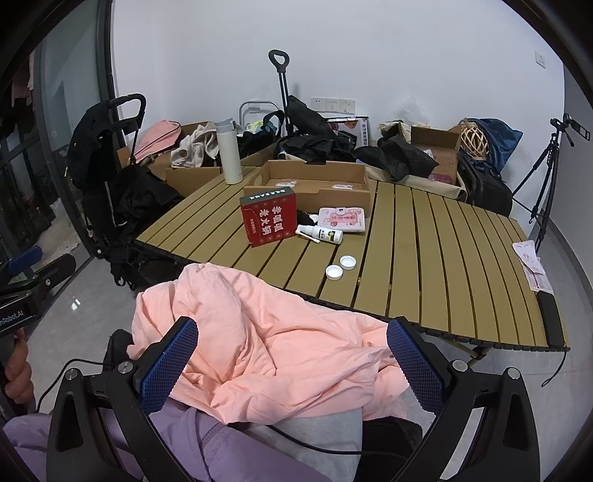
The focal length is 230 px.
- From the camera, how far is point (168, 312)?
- Somewhere near 256 millimetres.
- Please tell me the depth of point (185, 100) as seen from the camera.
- Looks like 1297 millimetres.
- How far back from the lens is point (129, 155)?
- It's about 1260 millimetres away.
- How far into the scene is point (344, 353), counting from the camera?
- It's roughly 250 millimetres from the lens.
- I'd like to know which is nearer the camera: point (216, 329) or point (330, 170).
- The nearer one is point (216, 329).
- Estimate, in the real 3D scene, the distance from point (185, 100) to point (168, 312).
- It's about 1727 millimetres.
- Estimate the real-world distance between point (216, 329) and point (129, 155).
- I get 1715 millimetres.
